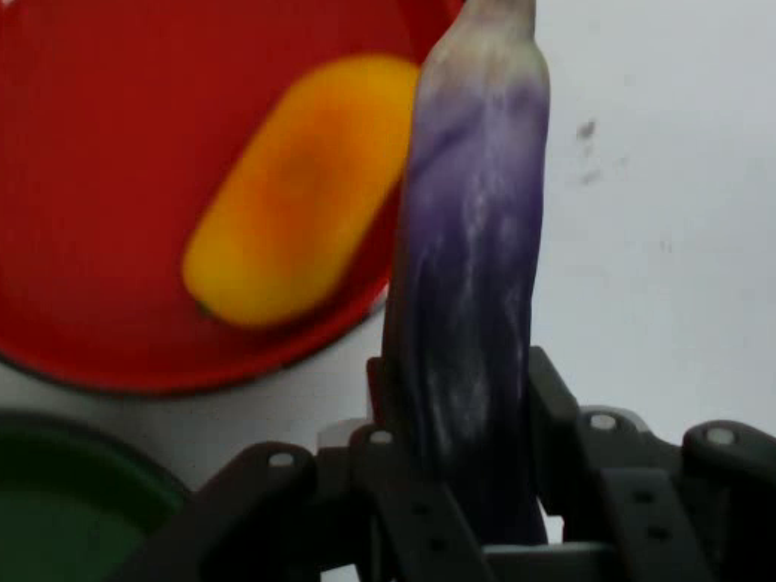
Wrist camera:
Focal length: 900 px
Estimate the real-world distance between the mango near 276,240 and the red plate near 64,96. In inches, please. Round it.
roughly 5 in
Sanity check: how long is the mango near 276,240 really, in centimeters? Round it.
Estimated 11 cm.
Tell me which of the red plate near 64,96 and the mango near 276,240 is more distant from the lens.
The red plate is the farther one.
